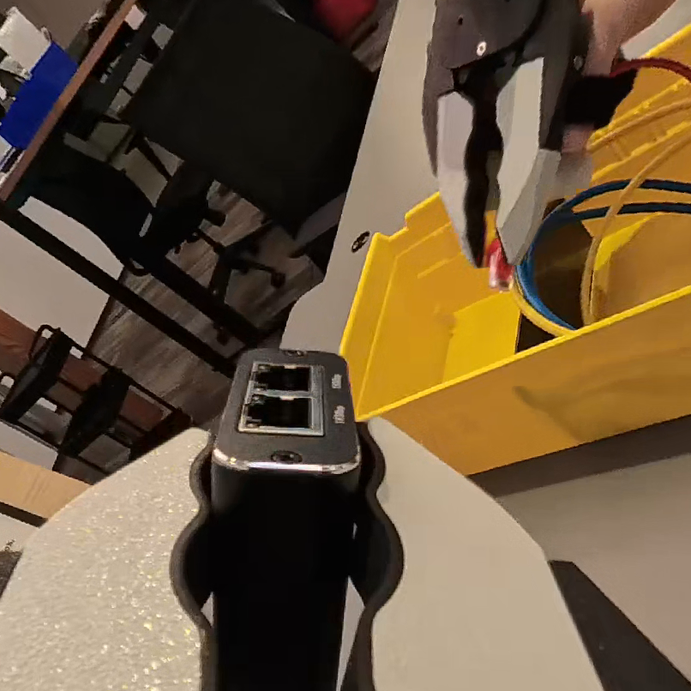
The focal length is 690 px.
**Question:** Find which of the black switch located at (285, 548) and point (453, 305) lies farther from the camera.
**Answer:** Point (453, 305).

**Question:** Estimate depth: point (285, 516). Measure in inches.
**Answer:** 3.8 inches.

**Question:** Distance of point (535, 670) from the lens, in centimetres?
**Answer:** 7.4 centimetres.

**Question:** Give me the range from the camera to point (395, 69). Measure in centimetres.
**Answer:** 132.2 centimetres.

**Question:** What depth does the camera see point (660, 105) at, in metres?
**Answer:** 0.492 metres.

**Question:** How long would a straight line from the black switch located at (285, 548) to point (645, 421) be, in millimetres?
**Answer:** 368 millimetres.

